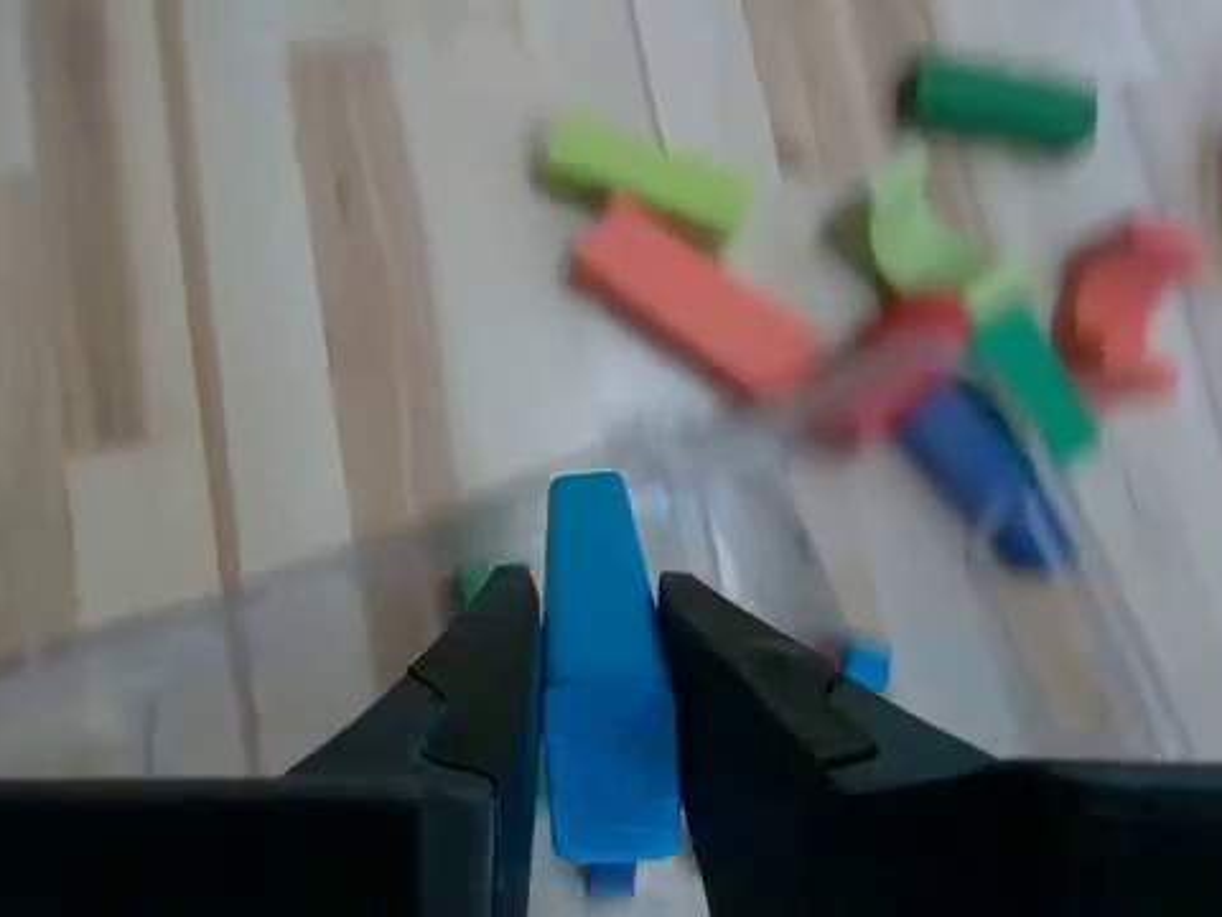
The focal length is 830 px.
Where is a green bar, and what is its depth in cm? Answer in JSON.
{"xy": [976, 100], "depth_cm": 31.2}
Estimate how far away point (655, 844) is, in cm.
9.0
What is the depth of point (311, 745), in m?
0.255
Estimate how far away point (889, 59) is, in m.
0.328
